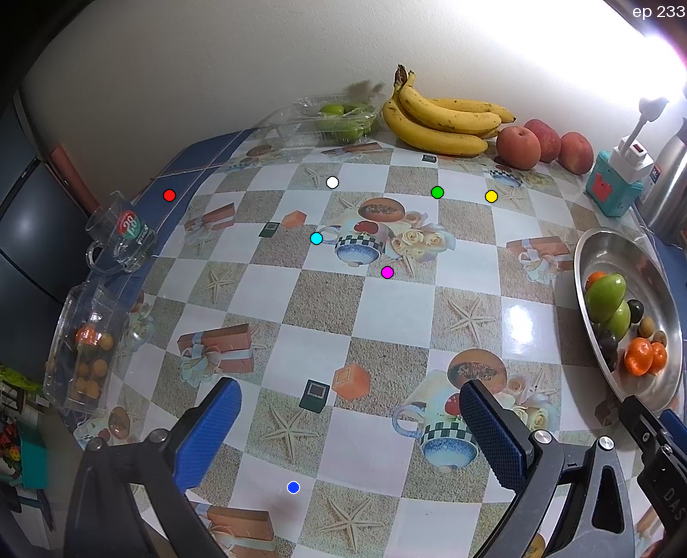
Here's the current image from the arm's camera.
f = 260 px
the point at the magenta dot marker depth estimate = 25.1 cm
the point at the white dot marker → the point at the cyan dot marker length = 9.9 cm
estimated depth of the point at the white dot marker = 32.6 cm
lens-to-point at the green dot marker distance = 29.1 cm
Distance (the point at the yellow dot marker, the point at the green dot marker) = 7.3 cm
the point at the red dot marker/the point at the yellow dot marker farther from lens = the point at the red dot marker
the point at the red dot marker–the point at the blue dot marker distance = 54.1 cm
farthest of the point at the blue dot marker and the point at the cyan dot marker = the point at the cyan dot marker
